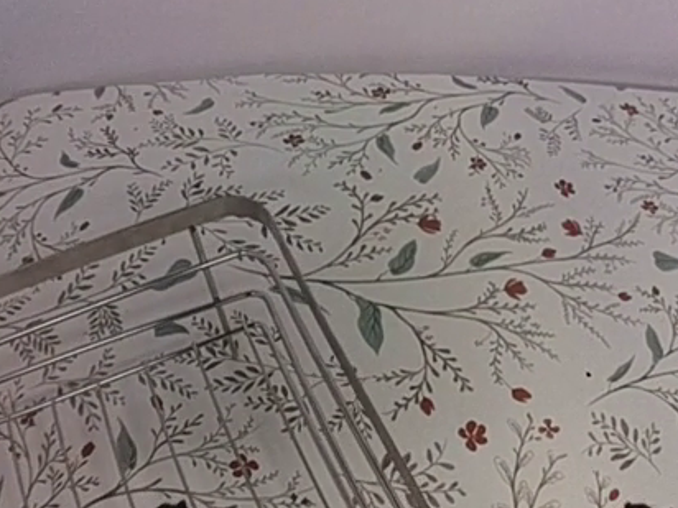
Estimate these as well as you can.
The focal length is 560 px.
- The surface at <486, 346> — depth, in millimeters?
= 329
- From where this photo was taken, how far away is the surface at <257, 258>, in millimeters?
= 365
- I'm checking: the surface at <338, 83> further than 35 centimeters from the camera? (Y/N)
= Y
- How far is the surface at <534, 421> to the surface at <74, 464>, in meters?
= 0.265
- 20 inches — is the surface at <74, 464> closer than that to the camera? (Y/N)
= Y
